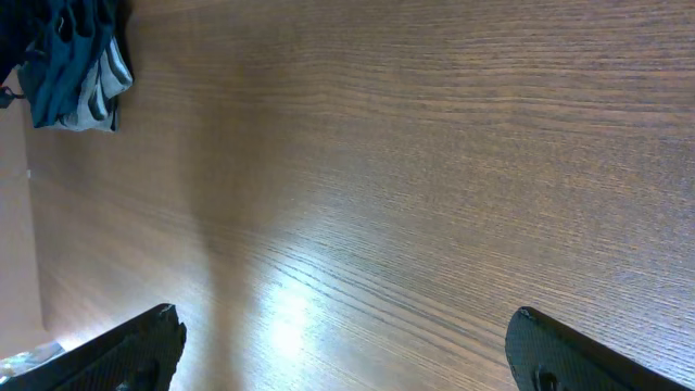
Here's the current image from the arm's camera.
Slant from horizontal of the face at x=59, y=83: 30°
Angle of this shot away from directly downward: 34°
